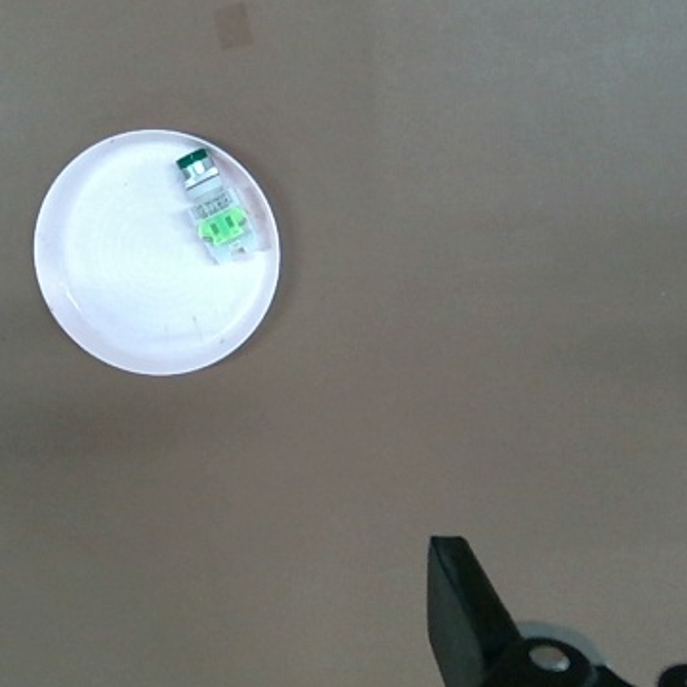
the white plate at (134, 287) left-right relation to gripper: left
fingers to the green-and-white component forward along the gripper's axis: 38 cm
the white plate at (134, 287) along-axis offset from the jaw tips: 41 cm
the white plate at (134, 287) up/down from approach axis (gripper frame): 2 cm up
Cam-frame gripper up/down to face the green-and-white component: up
